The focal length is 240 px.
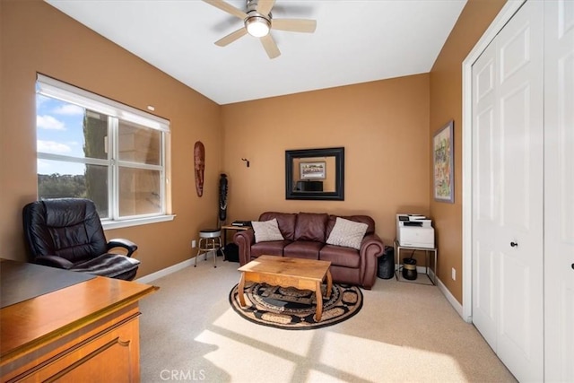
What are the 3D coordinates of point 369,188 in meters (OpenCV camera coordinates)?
(1.36, -0.04, 3.85)

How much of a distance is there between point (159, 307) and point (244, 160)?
9.42ft

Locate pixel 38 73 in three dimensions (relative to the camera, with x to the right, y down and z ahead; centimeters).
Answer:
(-230, -110, 218)

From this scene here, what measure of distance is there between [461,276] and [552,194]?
139 cm

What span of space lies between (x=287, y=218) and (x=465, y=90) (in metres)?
2.80

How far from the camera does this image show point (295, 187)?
167 inches

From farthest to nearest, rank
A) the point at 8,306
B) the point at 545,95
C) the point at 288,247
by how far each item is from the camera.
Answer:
the point at 288,247 > the point at 545,95 > the point at 8,306

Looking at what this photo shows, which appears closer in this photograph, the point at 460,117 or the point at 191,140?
the point at 460,117

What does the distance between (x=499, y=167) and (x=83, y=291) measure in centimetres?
261

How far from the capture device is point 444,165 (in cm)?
281

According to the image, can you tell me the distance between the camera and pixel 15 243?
6.71 ft

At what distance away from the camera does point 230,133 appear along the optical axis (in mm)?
4762

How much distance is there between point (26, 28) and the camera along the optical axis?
6.84 ft

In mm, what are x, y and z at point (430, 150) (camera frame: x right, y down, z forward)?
(2099, -602, 3430)

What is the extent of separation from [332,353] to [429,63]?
374 centimetres

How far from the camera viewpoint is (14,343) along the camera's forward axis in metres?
0.64

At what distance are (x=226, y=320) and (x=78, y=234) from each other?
168 centimetres

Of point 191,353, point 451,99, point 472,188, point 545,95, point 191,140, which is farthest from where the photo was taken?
point 191,140

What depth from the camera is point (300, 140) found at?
14.0 ft

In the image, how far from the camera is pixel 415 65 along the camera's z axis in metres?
3.31

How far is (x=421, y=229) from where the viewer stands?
312 cm

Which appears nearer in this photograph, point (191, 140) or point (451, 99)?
point (451, 99)

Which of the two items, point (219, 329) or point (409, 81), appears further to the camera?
point (409, 81)
